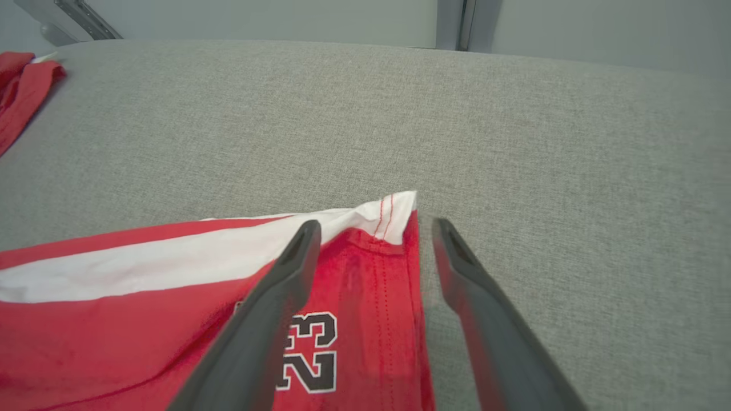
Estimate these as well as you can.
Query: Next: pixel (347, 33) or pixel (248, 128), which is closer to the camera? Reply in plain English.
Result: Pixel (248, 128).
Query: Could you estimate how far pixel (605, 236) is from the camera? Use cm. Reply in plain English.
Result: 15.3 centimetres or so.
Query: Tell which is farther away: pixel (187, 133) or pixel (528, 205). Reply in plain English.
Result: Farther: pixel (187, 133)
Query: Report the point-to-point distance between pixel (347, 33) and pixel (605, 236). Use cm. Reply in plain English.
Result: I'd say 63.1 centimetres.
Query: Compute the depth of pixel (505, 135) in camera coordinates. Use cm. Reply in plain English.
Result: Its depth is about 18.9 centimetres.
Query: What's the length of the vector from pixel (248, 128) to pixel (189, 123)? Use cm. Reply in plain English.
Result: roughly 5.9 centimetres
